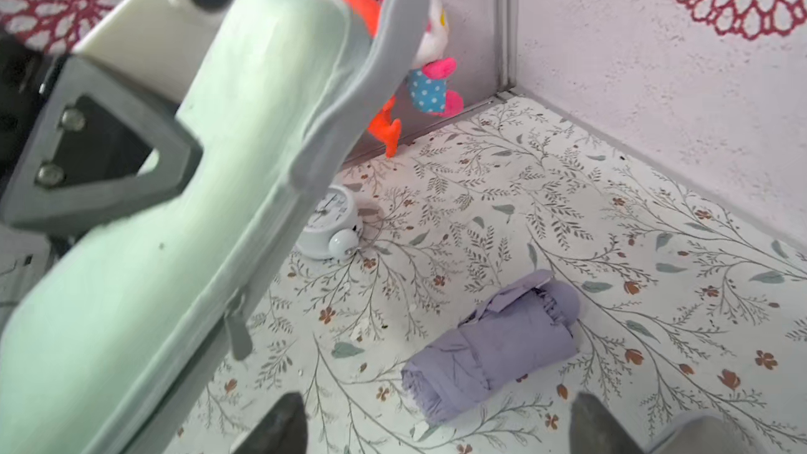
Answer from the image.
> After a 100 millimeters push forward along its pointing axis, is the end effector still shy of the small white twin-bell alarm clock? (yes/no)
Yes.
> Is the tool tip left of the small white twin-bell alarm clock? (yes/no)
No.
